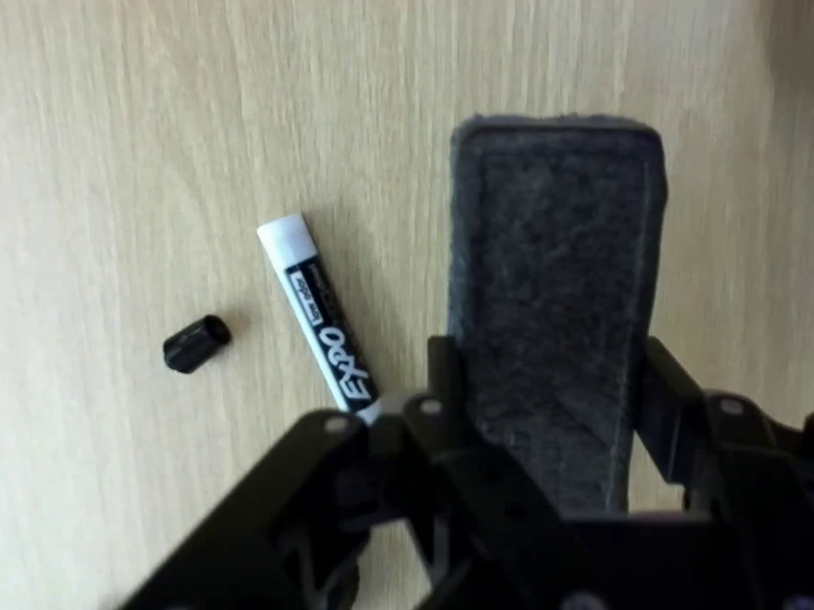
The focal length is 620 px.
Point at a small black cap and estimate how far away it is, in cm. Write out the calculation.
Pixel: (190, 348)
Endpoints: (166, 364), (225, 325)
Size in pixels = √((225 − 166)² + (364 − 325)²) = 71 px
Physical size ≈ 2.9 cm
Distance = focal length × physical size / size in pixels = 620 × 2.9 / 71 = 25.3 cm
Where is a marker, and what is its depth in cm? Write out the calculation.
Pixel: (284, 234)
Endpoints: (303, 330), (342, 312)
Size in pixels = √((342 − 303)² + (330 − 312)²) = 43 px
Physical size ≈ 1.7 cm
Distance = focal length × physical size / size in pixels = 620 × 1.7 / 43 = 24.5 cm
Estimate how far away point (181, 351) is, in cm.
26.2
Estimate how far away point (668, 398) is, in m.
0.138
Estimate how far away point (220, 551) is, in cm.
8.6
